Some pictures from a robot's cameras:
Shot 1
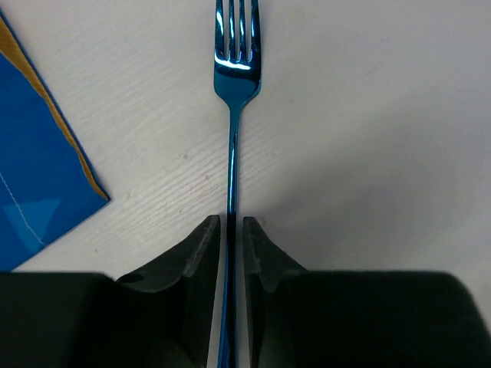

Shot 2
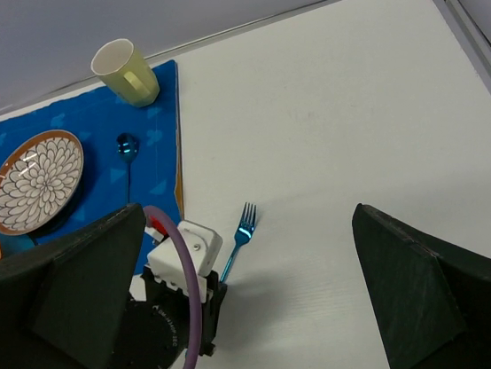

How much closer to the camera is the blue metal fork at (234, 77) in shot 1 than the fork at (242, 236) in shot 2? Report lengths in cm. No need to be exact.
34 centimetres.
